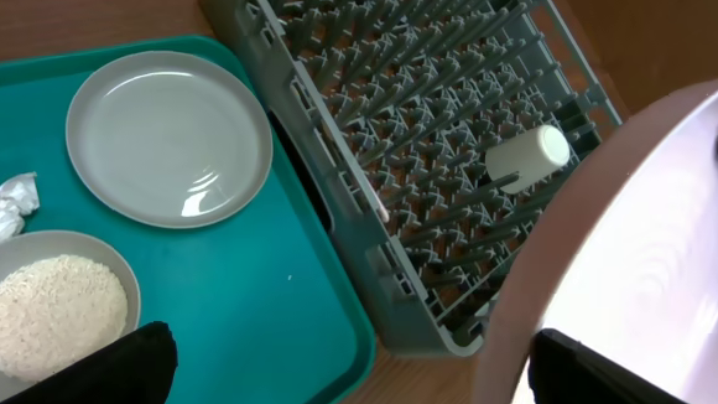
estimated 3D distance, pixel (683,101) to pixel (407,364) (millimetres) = 415
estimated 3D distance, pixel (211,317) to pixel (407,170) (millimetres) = 290
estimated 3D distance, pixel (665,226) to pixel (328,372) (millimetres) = 343
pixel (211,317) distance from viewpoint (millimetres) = 374
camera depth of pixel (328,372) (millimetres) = 411
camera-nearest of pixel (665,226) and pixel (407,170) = pixel (665,226)
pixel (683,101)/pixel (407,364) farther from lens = pixel (407,364)
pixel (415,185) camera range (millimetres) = 511
